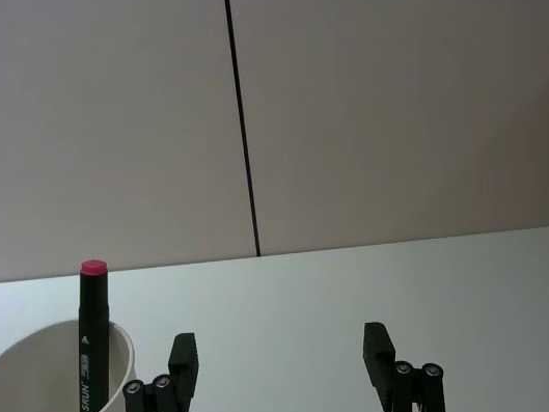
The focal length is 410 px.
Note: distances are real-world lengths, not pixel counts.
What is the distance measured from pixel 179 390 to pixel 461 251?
0.407m

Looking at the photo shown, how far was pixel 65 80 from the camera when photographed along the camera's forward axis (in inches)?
14.38

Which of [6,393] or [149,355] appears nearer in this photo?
[6,393]

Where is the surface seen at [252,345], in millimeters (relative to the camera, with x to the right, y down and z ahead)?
(-20, 129, 375)

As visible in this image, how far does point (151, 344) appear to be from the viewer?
0.385 meters

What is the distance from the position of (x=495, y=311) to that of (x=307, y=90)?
27.9cm

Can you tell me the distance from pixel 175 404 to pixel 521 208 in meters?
0.455

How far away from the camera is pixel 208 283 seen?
1.467 feet

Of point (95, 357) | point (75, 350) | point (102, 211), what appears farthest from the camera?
point (102, 211)

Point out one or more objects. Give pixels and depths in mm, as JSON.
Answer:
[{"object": "pen holder", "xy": [25, 402], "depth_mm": 245}]

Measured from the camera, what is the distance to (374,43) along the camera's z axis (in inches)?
14.34

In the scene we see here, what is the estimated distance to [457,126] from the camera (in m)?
0.407

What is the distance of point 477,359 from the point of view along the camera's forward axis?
0.350 metres

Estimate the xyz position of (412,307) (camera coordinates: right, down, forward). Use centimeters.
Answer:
(13.7, 10.1, 40.4)

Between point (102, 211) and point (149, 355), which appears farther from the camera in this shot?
point (102, 211)

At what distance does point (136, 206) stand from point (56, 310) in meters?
0.143

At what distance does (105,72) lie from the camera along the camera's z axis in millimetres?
364

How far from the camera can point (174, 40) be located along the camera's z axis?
35.6 cm
